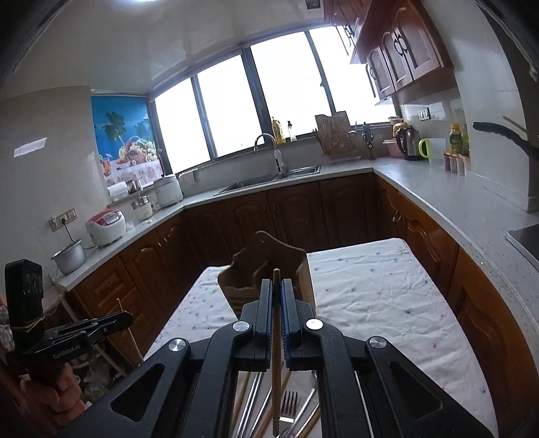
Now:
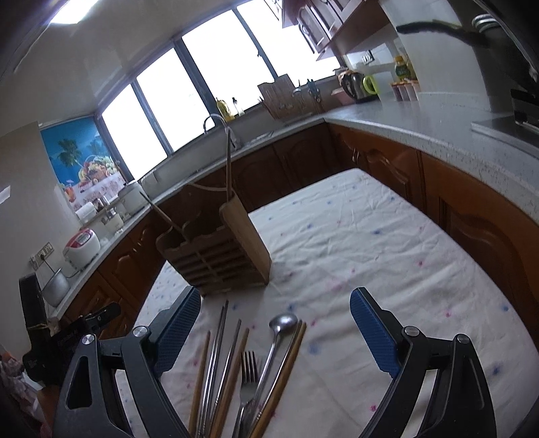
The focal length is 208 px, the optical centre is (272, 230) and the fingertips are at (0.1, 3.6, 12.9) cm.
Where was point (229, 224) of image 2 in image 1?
[300, 286]
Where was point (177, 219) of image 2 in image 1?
[245, 262]
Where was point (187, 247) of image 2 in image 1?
[251, 291]
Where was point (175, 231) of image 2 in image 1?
[236, 269]
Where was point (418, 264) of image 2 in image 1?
[432, 346]
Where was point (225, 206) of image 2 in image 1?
[300, 268]
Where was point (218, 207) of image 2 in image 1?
[293, 267]
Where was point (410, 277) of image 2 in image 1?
[425, 355]
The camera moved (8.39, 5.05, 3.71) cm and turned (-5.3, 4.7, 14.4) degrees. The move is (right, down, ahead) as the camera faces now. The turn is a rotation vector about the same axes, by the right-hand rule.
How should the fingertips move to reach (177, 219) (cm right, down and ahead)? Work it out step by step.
In image 1: (245, 262)
Lens distortion: too large to triangulate
Estimated depth ≈ 31.8 cm
Right of the camera ≈ -15.8 cm
Down from the camera ≈ -1.9 cm
Offset = (right, down, depth) − fingertips = (-15.8, -1.9, 31.8) − (0.1, 3.6, 12.9) = (-15.9, -5.5, 18.9) cm
Is that point where the fingertips would close? no
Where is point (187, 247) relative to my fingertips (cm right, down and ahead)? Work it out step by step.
In image 1: (251, 291)
Lens distortion: too large to triangulate
Estimated depth ≈ 27.3 cm
Right of the camera ≈ -12.0 cm
Down from the camera ≈ 2.4 cm
Offset = (right, down, depth) − fingertips = (-12.0, 2.4, 27.3) − (0.1, 3.6, 12.9) = (-12.1, -1.2, 14.4) cm
Is that point where the fingertips would close? no
